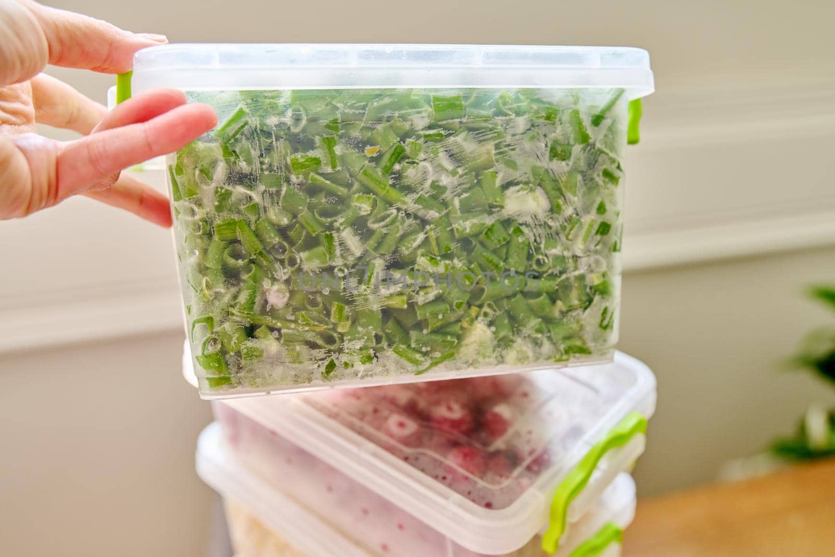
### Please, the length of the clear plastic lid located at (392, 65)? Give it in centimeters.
17.3 centimeters

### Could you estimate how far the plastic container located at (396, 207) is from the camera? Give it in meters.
0.307 meters

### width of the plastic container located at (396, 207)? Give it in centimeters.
15.7 centimeters

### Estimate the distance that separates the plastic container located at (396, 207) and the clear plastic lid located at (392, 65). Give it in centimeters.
4.8 centimeters

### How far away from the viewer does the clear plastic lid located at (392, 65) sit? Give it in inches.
11.7 inches

